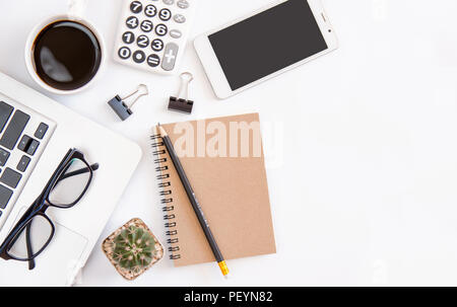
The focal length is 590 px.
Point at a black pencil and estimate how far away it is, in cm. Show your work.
Position in the image: (195, 203)
Opposite edges: (158, 124), (227, 276)
Size in the image = √((227 - 158)² + (276 - 124)²) = 167 px
Actual size ≈ 18.7 cm
Distance = focal length × actual size / size in the image = 590 × 18.7 / 167 = 66.1 cm
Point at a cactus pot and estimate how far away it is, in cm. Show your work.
Position in the image: (132, 249)
Opposite edges: (112, 263), (153, 235)
Size in the image = √((153 - 112)² + (263 - 235)²) = 50 px
Actual size ≈ 5.4 cm
Distance = focal length × actual size / size in the image = 590 × 5.4 / 50 = 63.7 cm
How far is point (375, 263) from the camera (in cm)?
68.8
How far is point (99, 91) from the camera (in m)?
0.655
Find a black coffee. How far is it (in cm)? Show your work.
Position in the image: (66, 55)
Opposite edges: (58, 21), (75, 88)
Size in the image = √((75 - 58)² + (88 - 21)²) = 69 px
Actual size ≈ 7.2 cm
Distance = focal length × actual size / size in the image = 590 × 7.2 / 69 = 61.6 cm
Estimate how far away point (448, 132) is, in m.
0.692
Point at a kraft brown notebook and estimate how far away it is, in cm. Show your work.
Position in the image: (216, 188)
Opposite edges: (208, 120), (224, 257)
Size in the image = √((224 - 208)² + (257 - 120)²) = 138 px
Actual size ≈ 15.8 cm
Distance = focal length × actual size / size in the image = 590 × 15.8 / 138 = 67.6 cm
